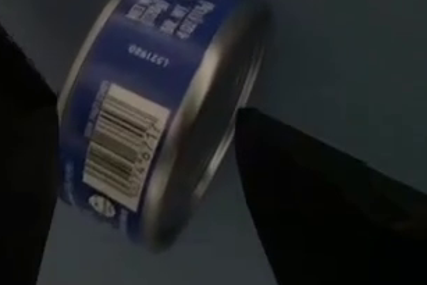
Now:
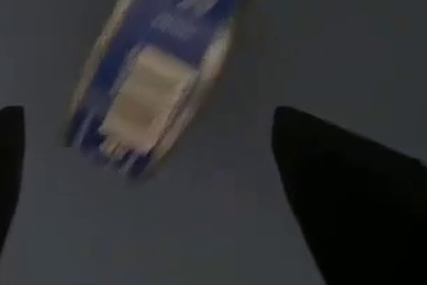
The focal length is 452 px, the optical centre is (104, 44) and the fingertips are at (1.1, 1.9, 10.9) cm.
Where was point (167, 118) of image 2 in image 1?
[148, 168]
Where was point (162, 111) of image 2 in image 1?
[139, 158]
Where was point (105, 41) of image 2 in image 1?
[76, 73]
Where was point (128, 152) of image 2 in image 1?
[118, 207]
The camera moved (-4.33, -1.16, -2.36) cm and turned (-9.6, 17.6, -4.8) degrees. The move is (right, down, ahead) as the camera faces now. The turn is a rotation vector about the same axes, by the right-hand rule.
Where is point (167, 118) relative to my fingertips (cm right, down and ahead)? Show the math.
In image 1: (148, 168)
Lens distortion: small
Without the rotation = (148, 168) rotated by (9.6, -17.6, 4.8) degrees = (1, 88)
Disparity in x = 1 - 167 = -166 px
Pixels from centre = 1 - 104 = -103 px
Depth = (focal length * move right - pixels from centre * move ahead) / disparity = (452 * (-4.33) - (-103) * (-2.36)) / (-166) = (-1957.16 - 243.08) / (-166) = -2200.24 / (-166) = 13.3 cm
Right of the camera = (x - centre x) * depth / focal length = (167 - 104) * 13.3 / 452 = 1.9 cm
Down from the camera = (y - centre y) * depth / focal length = (118 - 44) * 13.3 / 452 = 2.2 cm
Offset = (right, down, depth) - fingertips = (1.9, 2.2, 13.3) - (1.1, 1.9, 10.9) = (0.8, 0.3, 2.4) cm
Between the fingers? no
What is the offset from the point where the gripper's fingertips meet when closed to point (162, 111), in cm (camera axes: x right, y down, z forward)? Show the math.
In image 1: (139, 158)
Lens distortion: small
Without the rotation = (139, 158) rotated by (9.6, -17.6, 4.8) degrees = (-8, 78)
Disparity in x = -8 - 162 = -170 px
Pixels from centre = -8 - 104 = -112 px
Depth = (focal length * move right - pixels from centre * move ahead) / disparity = (452 * (-4.33) - (-112) * (-2.36)) / (-170) = (-1957.16 - 264.32) / (-170) = -2221.48 / (-170) = 13.1 cm
Right of the camera = (x - centre x) * depth / focal length = (162 - 104) * 13.1 / 452 = 1.7 cm
Down from the camera = (y - centre y) * depth / focal length = (111 - 44) * 13.1 / 452 = 1.9 cm
Offset = (right, down, depth) - fingertips = (1.7, 1.9, 13.1) - (1.1, 1.9, 10.9) = (0.6, 0.0, 2.2) cm
Between the fingers? no
